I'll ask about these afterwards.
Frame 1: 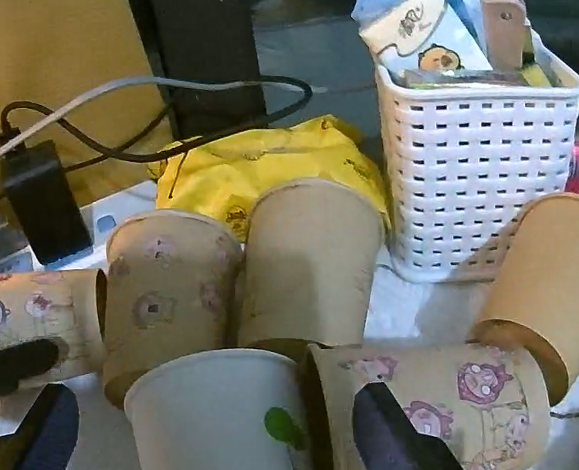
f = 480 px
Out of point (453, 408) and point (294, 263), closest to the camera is point (453, 408).
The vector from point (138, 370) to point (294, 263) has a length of 7.9 cm.
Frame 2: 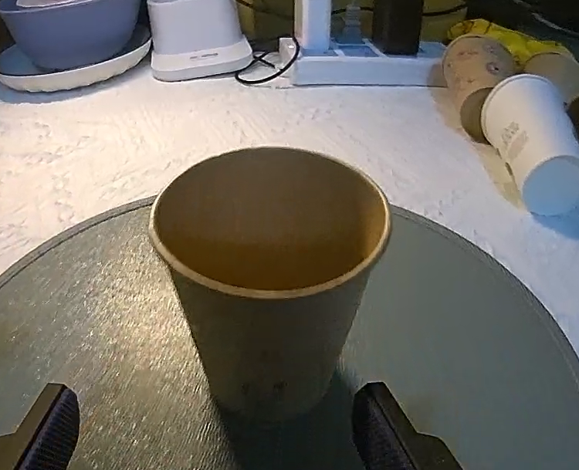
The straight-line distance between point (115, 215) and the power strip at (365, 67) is 27.7 cm.
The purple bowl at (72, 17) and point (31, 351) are 32.3 cm apart.
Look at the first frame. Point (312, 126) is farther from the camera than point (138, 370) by 12.1 cm.
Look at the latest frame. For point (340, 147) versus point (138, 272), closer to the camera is point (138, 272).
